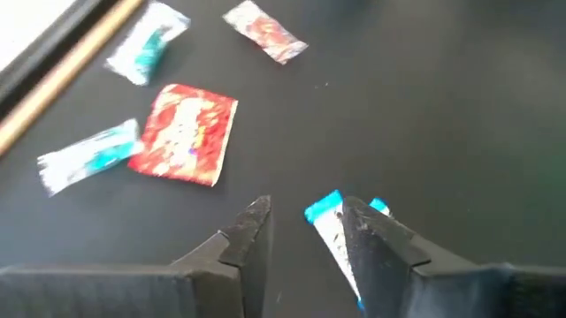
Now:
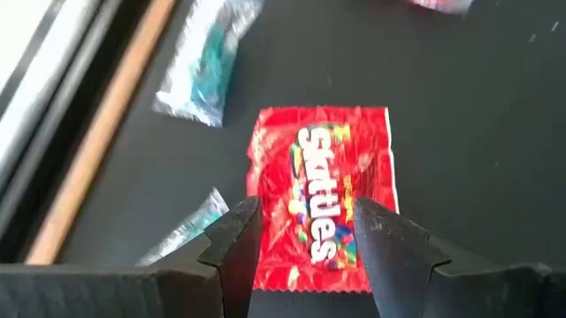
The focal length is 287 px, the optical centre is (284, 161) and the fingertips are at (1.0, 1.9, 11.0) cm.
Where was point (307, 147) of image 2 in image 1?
[187, 107]
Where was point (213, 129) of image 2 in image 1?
[138, 86]
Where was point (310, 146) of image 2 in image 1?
[189, 107]
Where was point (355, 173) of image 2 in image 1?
[207, 126]
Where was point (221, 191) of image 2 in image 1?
[134, 119]
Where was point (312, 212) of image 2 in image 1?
[177, 140]
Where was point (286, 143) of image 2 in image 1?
[176, 103]
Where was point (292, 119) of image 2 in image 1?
[184, 92]
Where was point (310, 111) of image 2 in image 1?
[196, 91]
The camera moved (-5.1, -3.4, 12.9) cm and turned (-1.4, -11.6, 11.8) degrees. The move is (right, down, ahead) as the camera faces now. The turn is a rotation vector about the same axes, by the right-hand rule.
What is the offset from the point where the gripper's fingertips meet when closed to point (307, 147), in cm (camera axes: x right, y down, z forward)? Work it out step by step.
Same point in image 1: (187, 107)
Lens distortion: small
Corrected for the turn = (187, 107) rotated by (1.4, 11.6, -11.8) degrees = (239, 117)
Disparity in x = 239 − 307 = -68 px
Pixels from centre = 239 − 284 = -45 px
Depth = (focal length × move right − pixels from centre × move ahead) ÷ disparity = (287 × (-5.1) − (-45) × 12.9) ÷ (-68) = (-1463.7 − (-580.5)) ÷ (-68) = -883.2 ÷ (-68) = 13.0 cm
Right of the camera = (x − centre x) × depth ÷ focal length = (307 − 284) × 13.0 ÷ 287 = 1.0 cm
Down from the camera = (y − centre y) × depth ÷ focal length = (147 − 161) × 13.0 ÷ 287 = -0.6 cm
Offset = (right, down, depth) − fingertips = (1.0, -0.6, 13.0) − (1.0, 1.9, 11.0) = (0.0, -2.5, 2.0) cm
Between the fingers? no
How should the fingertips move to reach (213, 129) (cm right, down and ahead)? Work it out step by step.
Same point in image 1: (138, 86)
Lens distortion: small, but the shift is too small to rely on once the turn is undone
Depth by eye ≈ 15.1 cm
Right of the camera = (x − centre x) × depth ÷ focal length = (213 − 284) × 15.1 ÷ 287 = -3.7 cm
Down from the camera = (y − centre y) × depth ÷ focal length = (129 − 161) × 15.1 ÷ 287 = -1.7 cm
Offset = (right, down, depth) − fingertips = (-3.7, -1.7, 15.1) − (1.0, 1.9, 11.0) = (-4.7, -3.6, 4.1) cm
Between the fingers? no
